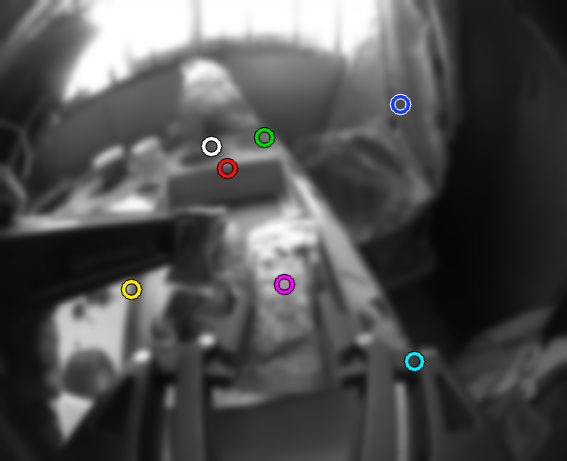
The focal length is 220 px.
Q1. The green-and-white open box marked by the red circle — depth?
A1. 25.0 cm

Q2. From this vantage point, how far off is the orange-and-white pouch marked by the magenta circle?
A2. 12.5 cm

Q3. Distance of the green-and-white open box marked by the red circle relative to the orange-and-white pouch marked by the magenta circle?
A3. 18.1 cm

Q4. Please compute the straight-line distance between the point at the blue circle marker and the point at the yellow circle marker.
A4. 58.6 cm

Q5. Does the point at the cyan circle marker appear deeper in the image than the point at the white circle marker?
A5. no

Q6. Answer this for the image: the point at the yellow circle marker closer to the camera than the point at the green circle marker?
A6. yes

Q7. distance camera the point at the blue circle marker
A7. 38.3 cm

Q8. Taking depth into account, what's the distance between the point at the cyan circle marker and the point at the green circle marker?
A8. 45.0 cm

